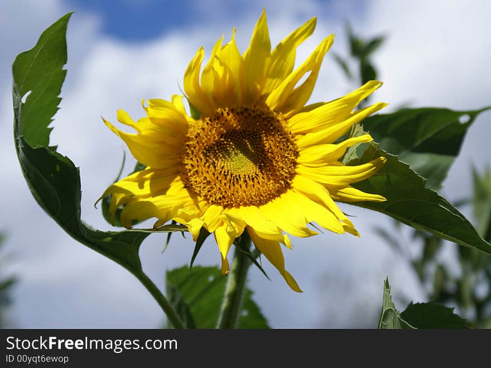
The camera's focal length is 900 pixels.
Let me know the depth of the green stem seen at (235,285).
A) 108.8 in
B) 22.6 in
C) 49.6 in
B
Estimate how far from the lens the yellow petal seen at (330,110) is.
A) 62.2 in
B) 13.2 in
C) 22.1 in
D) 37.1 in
C
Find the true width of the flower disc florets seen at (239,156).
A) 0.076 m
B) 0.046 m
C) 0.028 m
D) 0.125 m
A
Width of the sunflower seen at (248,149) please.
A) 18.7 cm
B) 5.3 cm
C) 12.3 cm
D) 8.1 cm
A
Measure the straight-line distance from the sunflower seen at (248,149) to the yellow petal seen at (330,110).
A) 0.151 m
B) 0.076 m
B
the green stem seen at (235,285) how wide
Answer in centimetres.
1.2 cm.
